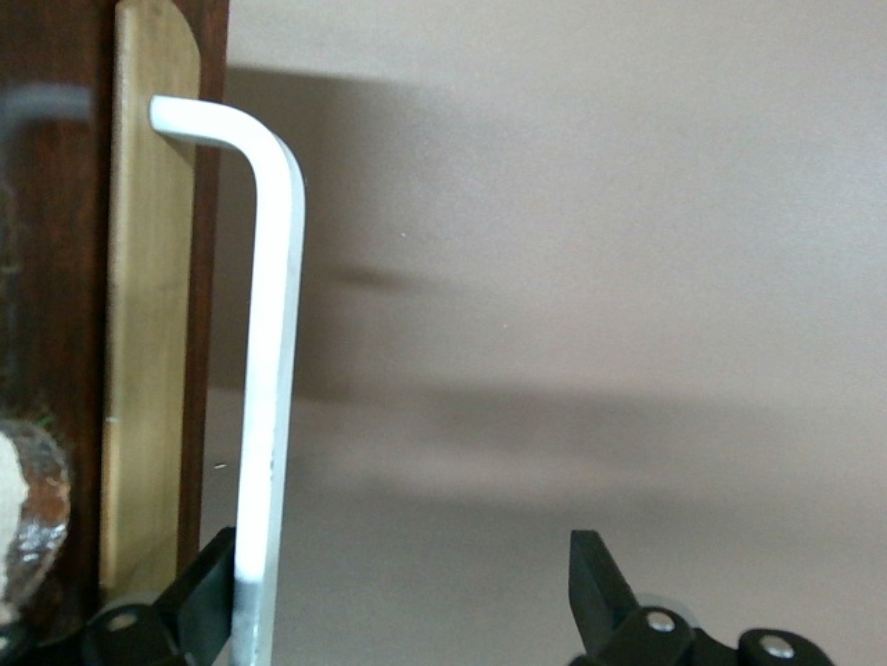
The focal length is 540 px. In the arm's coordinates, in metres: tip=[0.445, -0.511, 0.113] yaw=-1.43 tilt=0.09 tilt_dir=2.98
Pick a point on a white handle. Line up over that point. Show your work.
White handle: pixel (208, 124)
Spot straight below the gripper: (434, 418)
Offset right in the image ≈ -0.040 m
Offset up in the image ≈ 0.117 m
Image right, in the arm's axes = (cos(yaw), sin(yaw)) = (cos(-1.43), sin(-1.43)) = (0.140, -0.990)
Image up, in the arm's axes = (-sin(yaw), cos(yaw)) = (0.990, 0.140)
Move = offset right * image right + offset up * image up = -0.040 * (0.140, -0.990) + 0.117 * (0.990, 0.140) = (0.110, 0.056) m
New position = tip + move = (0.445, -0.511) + (0.110, 0.056) = (0.555, -0.455) m
Length of the move = sqrt(0.110^2 + 0.056^2) = 0.123 m
Lined up to begin with (within 0.02 m)? 0.123 >= 0.02, so no
